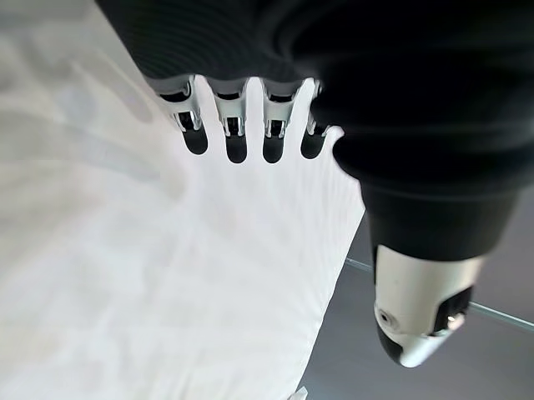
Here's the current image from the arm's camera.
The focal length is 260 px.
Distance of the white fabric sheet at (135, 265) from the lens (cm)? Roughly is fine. 22
